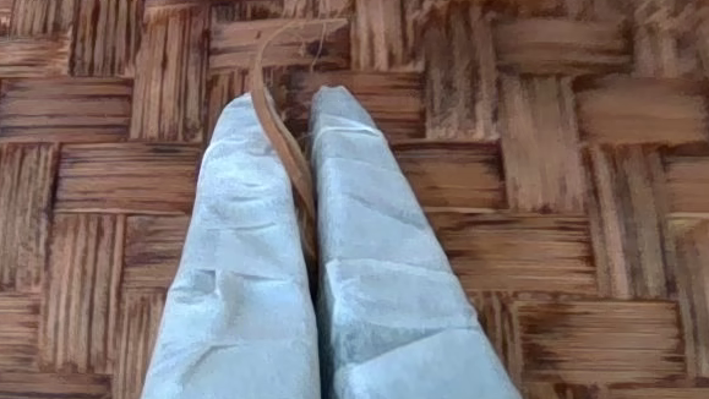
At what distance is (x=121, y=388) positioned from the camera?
0.140 metres

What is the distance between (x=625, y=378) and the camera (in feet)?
0.477

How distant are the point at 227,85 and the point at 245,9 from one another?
0.018m

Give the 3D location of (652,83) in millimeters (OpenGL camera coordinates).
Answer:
(56, 23, -161)

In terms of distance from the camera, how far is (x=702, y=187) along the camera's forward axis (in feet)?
0.510

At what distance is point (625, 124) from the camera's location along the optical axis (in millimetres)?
158

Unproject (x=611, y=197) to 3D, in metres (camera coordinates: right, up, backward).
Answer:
(0.046, 0.001, -0.154)

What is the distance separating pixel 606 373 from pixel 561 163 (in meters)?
0.038

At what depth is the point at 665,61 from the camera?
162mm

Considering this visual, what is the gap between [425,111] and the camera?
15.8 cm

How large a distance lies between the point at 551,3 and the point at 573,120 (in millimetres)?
26

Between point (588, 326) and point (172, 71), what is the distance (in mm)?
91

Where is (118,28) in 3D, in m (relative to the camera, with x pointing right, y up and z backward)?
(-0.050, 0.036, -0.160)

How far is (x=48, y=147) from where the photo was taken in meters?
0.152

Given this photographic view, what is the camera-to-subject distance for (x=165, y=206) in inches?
5.91

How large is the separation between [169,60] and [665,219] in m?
0.099

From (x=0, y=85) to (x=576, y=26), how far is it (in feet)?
0.388

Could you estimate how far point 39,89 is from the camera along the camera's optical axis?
6.12 inches
